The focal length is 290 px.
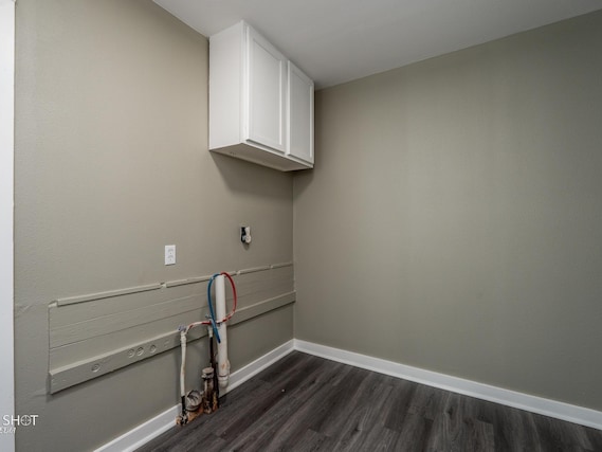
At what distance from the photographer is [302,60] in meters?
2.39

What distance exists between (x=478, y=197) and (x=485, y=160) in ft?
0.91

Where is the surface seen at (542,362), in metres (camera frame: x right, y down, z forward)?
(1.64, 0.93, 2.03)

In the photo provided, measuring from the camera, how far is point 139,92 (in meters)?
1.62

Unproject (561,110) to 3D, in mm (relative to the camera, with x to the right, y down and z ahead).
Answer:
(1731, -770, 1988)

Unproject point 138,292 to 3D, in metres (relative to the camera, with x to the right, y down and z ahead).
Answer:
(-0.93, 0.38, 1.60)

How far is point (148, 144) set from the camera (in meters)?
1.66

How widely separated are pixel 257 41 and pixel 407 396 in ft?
9.15

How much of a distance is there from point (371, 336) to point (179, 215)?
1.94 meters

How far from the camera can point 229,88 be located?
1.94 metres

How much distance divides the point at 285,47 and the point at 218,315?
6.73 feet

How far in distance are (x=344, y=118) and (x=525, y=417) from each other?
8.74 feet

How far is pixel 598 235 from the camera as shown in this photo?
190 centimetres

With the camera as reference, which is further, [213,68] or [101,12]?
[213,68]

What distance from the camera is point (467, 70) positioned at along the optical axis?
2.26 meters

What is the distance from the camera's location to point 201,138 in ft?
6.50

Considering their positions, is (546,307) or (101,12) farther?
(546,307)

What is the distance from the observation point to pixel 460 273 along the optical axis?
2.28 meters

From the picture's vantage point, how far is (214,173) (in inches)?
81.8

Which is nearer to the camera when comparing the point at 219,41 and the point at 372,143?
the point at 219,41

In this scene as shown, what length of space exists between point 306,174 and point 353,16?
1380 mm
